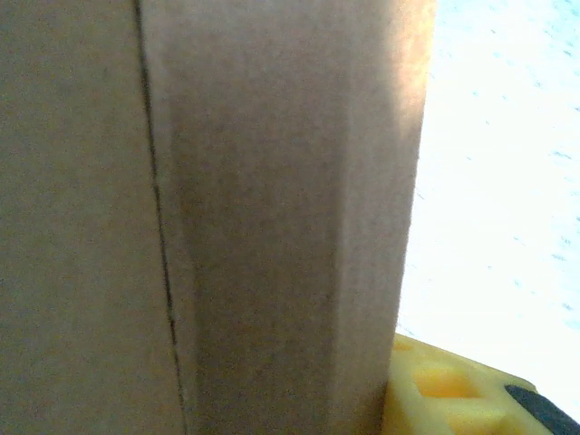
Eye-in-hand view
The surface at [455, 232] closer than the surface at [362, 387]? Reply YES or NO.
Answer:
NO
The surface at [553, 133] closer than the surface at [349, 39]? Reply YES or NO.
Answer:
NO
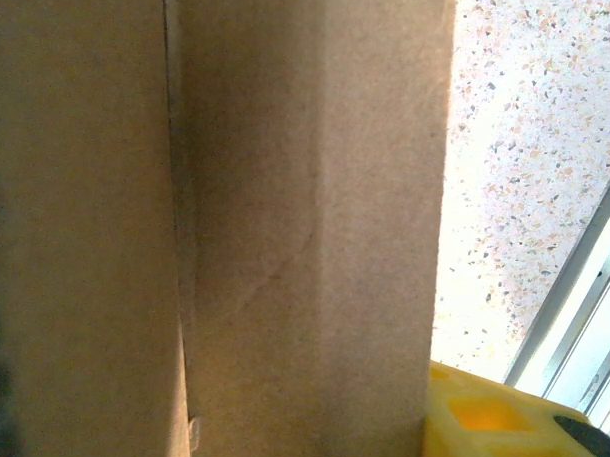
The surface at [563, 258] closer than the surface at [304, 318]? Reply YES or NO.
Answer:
NO
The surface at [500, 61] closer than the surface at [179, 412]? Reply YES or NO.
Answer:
NO
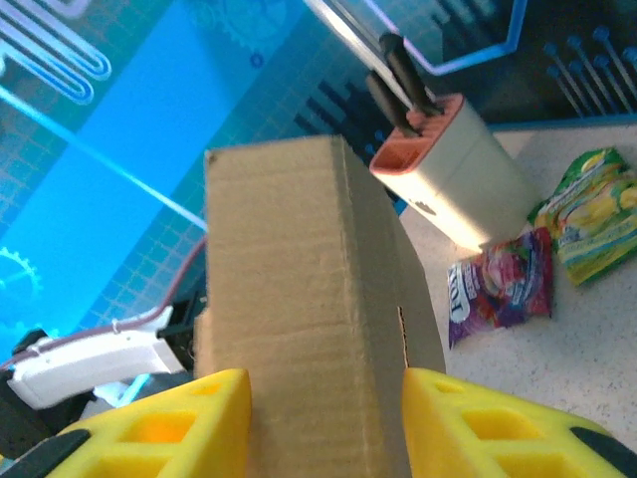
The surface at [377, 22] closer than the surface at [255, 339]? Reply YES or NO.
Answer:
NO
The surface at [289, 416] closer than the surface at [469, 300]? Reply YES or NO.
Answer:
YES
